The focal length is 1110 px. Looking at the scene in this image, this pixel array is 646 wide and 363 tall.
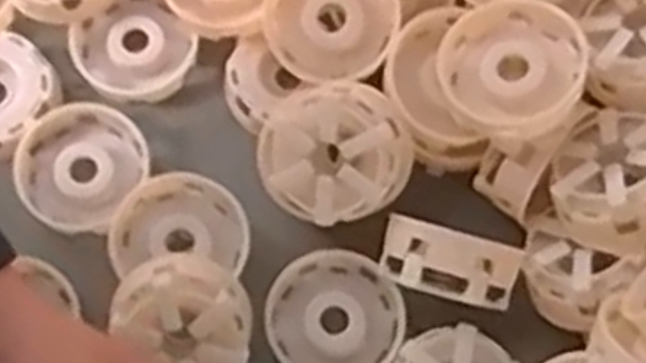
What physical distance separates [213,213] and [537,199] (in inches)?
6.48

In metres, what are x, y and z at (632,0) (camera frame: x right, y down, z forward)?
(0.153, -0.089, 0.556)

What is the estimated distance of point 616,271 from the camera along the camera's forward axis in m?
0.528

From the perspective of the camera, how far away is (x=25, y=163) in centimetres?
58.8

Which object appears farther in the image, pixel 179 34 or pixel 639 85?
pixel 179 34

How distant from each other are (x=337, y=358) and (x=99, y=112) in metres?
0.181

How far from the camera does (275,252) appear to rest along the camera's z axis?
57.2 cm

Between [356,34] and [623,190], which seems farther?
[356,34]

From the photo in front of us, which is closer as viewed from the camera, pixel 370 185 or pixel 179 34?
pixel 370 185

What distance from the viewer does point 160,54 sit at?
0.607 metres

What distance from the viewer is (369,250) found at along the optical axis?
0.558 metres

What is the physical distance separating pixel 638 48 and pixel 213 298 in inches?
9.41

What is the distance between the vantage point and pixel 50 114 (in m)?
0.586

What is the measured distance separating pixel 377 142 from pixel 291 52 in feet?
0.250

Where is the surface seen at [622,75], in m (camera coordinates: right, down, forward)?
(0.145, -0.051, 0.544)

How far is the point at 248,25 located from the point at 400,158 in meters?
0.116

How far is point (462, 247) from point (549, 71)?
0.094 meters

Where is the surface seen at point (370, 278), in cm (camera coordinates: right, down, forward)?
(2.4, 5.0, 57.1)

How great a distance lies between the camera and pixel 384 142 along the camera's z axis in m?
0.531

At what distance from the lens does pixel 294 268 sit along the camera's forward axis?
569mm

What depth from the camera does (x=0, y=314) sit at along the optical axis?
1.361 ft
